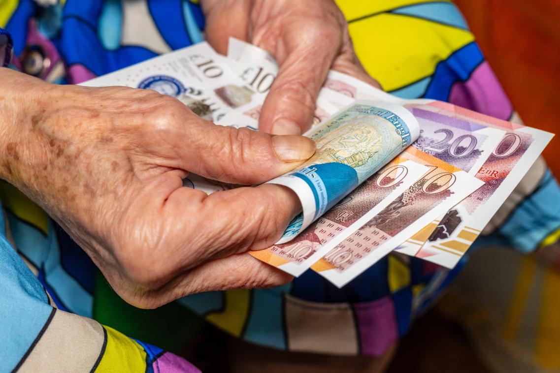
the fan of banknotes at column 359, row 162 to the ten pound note at column 399, row 218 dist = 1 inch.
the ten pound note at column 399, row 218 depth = 12 inches.
range to the fan of banknotes = 12 inches.
estimated depth of pixel column 155, row 77 = 14 inches.
real distance pixel column 16, row 284 to pixel column 155, row 77 = 5 inches.
